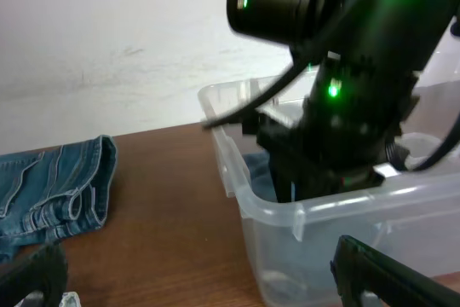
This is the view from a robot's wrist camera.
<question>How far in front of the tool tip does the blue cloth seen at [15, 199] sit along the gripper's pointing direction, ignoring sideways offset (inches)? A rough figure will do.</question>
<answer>I'd say 9 inches.</answer>
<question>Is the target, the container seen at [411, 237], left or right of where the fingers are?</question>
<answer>Hmm, right.</answer>
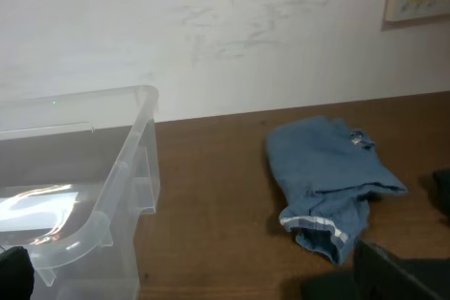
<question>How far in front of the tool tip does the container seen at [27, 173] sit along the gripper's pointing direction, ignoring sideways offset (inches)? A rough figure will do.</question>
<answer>I'd say 13 inches.</answer>
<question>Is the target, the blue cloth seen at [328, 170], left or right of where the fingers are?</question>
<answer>Hmm, right.</answer>
